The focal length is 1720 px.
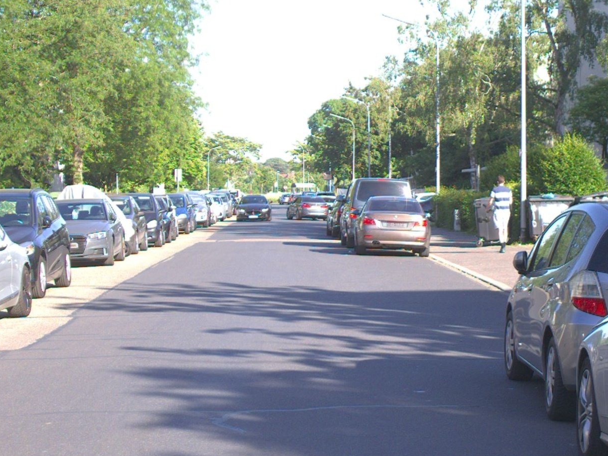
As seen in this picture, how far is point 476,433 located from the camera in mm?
11119

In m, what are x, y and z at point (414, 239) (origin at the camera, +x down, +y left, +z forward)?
(0.28, -2.66, 41.48)

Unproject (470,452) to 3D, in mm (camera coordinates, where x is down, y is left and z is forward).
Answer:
(1343, -1008, 10401)

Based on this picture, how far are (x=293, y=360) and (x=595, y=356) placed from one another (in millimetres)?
6173

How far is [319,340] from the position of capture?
58.8ft

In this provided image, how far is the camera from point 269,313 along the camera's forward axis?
21717 mm

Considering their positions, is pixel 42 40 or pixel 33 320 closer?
pixel 33 320

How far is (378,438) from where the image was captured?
10862 millimetres

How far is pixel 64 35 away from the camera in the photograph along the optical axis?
63.0 metres

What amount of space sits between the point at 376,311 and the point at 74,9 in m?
44.0

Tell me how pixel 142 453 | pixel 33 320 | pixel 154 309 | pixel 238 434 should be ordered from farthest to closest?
1. pixel 154 309
2. pixel 33 320
3. pixel 238 434
4. pixel 142 453

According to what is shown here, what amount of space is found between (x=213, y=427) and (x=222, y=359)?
180 inches

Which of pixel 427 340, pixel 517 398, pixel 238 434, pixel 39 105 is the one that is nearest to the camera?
pixel 238 434

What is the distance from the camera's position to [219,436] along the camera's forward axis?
10.8 metres

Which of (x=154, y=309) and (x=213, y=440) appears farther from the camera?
(x=154, y=309)

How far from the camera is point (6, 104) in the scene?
5997 centimetres

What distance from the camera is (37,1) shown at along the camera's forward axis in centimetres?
6421

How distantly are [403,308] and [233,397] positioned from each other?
10479mm

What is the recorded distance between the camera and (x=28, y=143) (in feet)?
202

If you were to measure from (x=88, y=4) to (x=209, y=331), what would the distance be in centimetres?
4726

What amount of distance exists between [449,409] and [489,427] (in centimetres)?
91

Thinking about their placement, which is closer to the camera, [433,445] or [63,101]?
[433,445]

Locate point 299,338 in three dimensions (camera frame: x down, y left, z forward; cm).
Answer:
(116, 4, 1820)
